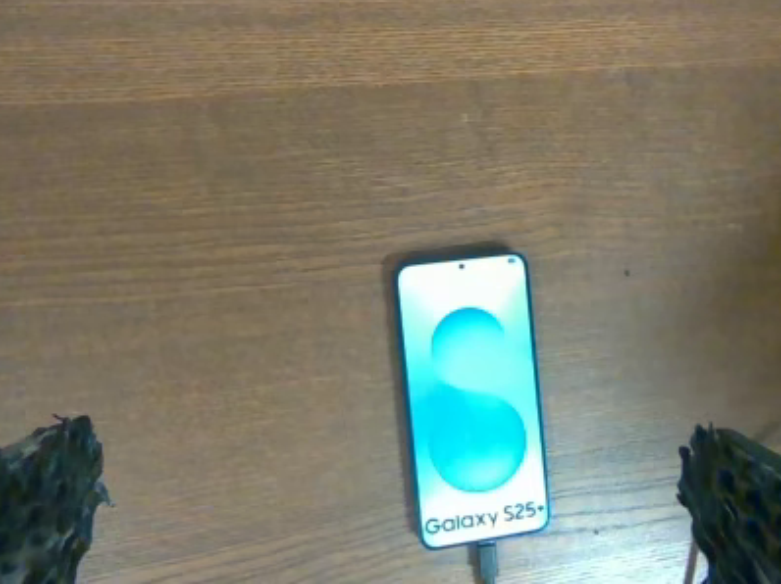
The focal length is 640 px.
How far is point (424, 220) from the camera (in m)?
0.36
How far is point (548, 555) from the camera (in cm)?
36.7
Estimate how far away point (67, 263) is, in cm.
32.7
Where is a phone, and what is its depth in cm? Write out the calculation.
Position in the image: (466, 306)
Endpoints: (459, 259), (487, 540)
Span in the image = √((487 − 459)² + (540 − 259)²) = 282 px
Real span ≈ 15.7 cm
Distance from the camera = focal length × real span ÷ span in the image = 640 × 15.7 ÷ 282 = 35.6 cm
